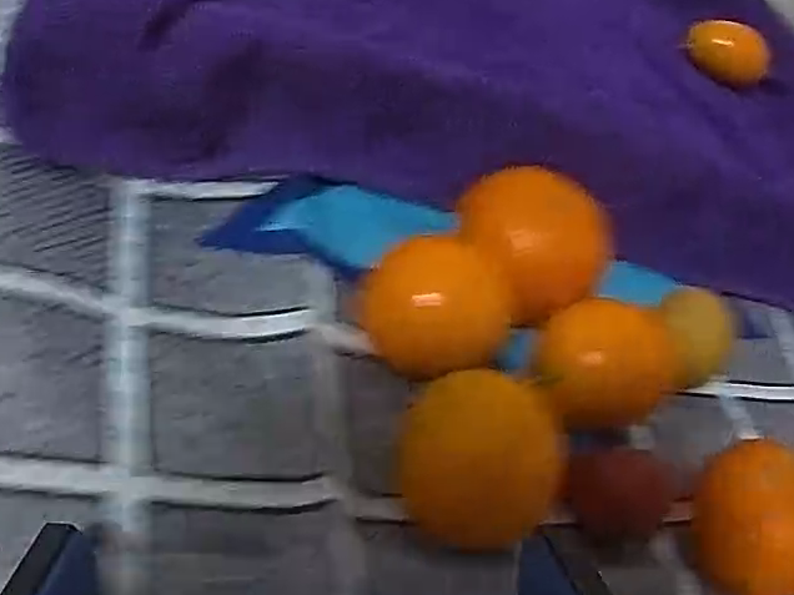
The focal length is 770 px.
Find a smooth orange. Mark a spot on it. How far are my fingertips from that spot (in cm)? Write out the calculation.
Where the fingertips would meet: pixel (307, 539), depth ≈ 13.1 cm
Smooth orange: pixel (478, 439), depth ≈ 13.4 cm
Ahead = object depth − fingertip depth = 13.4 − 13.1 = 0.3 cm
Right of the fingertips ≈ 3.0 cm
Down from the fingertips ≈ -1.7 cm
Distance = √(ahead² + right² + down²) = √(0.3² + 3.0² + (-1.7)²) = 3.5 cm
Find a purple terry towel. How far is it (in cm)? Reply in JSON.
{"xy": [450, 23], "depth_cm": 25.9}
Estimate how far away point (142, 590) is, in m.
0.123
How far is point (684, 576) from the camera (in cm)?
15.8
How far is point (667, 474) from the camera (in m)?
0.154
